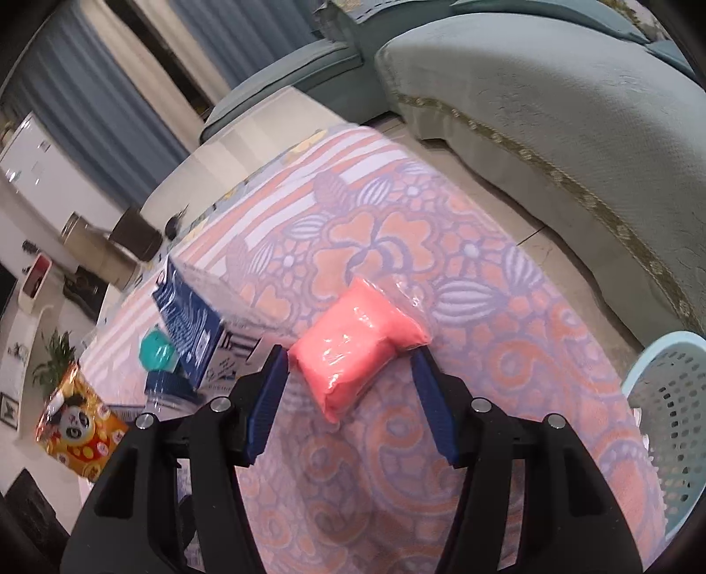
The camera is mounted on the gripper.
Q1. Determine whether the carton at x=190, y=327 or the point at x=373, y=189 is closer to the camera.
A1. the carton at x=190, y=327

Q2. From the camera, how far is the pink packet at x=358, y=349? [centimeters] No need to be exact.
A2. 11 centimeters

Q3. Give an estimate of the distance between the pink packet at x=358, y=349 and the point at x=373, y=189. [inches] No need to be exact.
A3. 5 inches

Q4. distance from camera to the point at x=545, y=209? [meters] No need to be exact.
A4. 0.46 meters

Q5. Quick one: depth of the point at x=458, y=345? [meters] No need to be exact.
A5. 0.12 meters

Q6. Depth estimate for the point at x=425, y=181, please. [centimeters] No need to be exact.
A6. 18 centimeters

